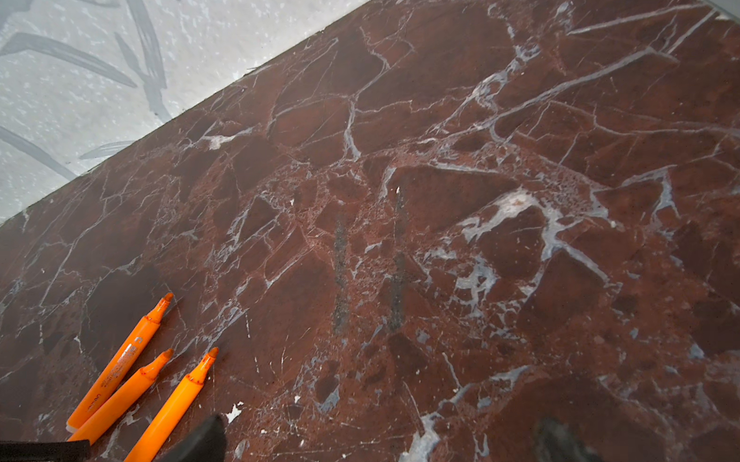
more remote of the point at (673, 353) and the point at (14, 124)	point at (14, 124)
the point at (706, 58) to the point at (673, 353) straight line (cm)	19
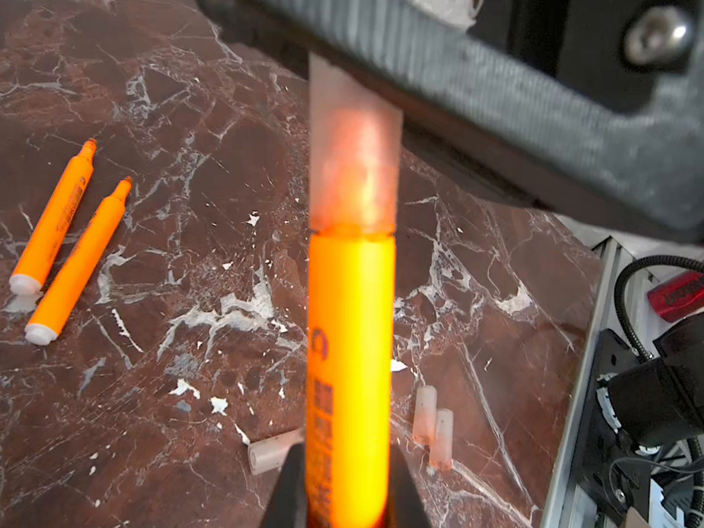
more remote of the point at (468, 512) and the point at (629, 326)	point at (629, 326)
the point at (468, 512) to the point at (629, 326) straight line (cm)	32
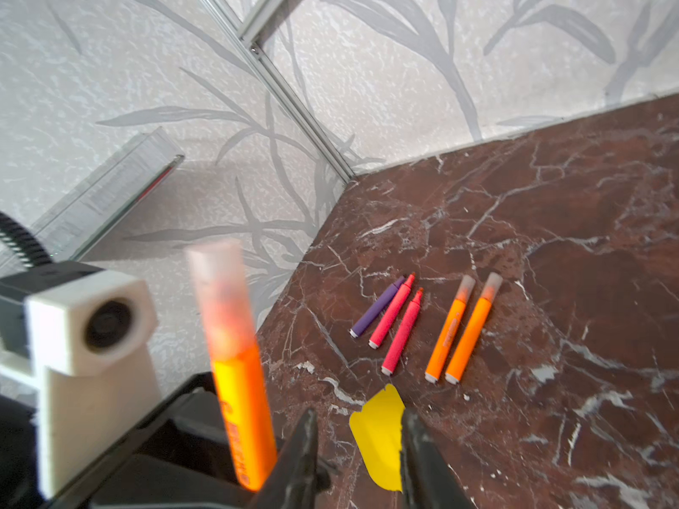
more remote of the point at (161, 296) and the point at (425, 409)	point at (161, 296)
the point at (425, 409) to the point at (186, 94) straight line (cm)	70
